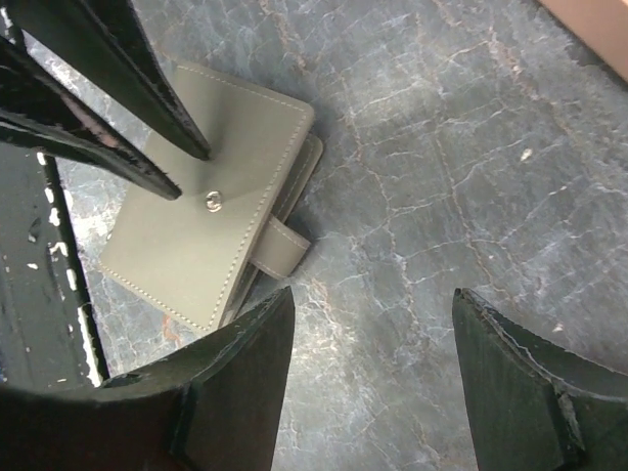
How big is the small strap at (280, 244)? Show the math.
True size ~ 2.1 cm
Edge pixels: (265, 271), (290, 229)
Size in pixels = sqrt((290 - 265)**2 + (271 - 229)**2) = 49 px
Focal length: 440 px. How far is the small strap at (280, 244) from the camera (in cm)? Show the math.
Depth = focal length * true size / size in pixels = 440 * 2.1 / 49 = 18.9 cm
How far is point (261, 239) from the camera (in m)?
0.18
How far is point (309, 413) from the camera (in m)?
0.20
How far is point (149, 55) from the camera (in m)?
0.14
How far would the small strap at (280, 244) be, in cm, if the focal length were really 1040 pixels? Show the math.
Depth = focal length * true size / size in pixels = 1040 * 2.1 / 49 = 44.6 cm
